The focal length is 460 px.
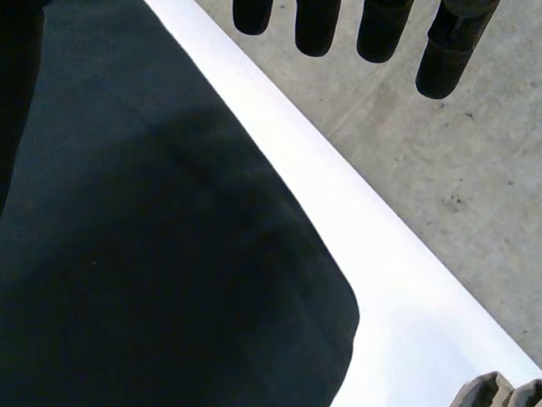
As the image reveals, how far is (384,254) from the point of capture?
1.871ft

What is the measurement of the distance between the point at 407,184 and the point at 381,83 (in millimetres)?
157

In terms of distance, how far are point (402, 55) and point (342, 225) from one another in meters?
0.294

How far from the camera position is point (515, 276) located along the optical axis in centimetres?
64.5

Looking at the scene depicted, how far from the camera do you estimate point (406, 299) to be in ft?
1.723

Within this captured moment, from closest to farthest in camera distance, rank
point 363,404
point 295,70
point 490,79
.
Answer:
point 363,404
point 490,79
point 295,70

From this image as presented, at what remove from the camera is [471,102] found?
0.647 metres

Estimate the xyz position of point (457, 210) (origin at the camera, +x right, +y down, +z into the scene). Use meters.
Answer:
(0.263, 0.010, 0.674)

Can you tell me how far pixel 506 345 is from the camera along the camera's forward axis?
620mm

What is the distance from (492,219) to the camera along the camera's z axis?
2.139ft

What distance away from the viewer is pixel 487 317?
2.121 feet

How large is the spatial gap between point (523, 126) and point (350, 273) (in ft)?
1.068

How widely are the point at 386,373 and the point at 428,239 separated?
1.123ft

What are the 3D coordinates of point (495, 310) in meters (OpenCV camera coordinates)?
(0.313, 0.150, 0.663)

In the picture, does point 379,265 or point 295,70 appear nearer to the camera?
point 379,265

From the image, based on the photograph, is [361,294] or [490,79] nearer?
[361,294]

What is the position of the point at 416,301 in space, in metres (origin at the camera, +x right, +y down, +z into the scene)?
(0.165, 0.112, 0.536)

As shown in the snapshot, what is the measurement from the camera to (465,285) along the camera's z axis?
67.8 cm

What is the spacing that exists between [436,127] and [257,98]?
260 millimetres

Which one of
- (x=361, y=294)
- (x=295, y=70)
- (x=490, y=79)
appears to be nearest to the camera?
(x=361, y=294)

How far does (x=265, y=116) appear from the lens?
0.661 meters

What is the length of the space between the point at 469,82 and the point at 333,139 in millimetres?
209
